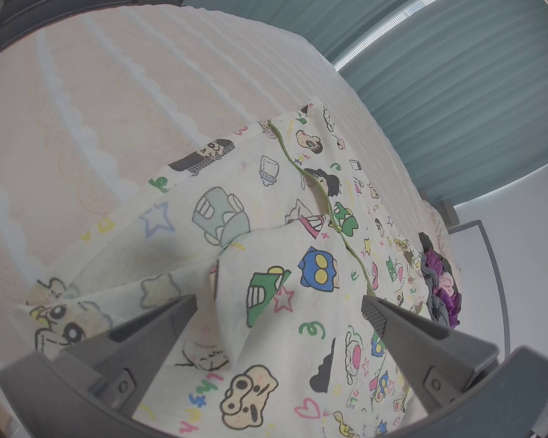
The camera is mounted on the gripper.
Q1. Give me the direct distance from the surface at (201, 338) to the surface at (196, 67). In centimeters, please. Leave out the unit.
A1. 27.0

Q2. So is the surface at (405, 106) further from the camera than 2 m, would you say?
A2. no

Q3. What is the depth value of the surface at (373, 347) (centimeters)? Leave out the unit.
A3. 18.6

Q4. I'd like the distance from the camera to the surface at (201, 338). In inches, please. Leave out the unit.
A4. 3.5

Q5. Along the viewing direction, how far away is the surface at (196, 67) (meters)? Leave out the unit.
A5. 0.160

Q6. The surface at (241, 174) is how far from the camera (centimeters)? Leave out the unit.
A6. 14.9

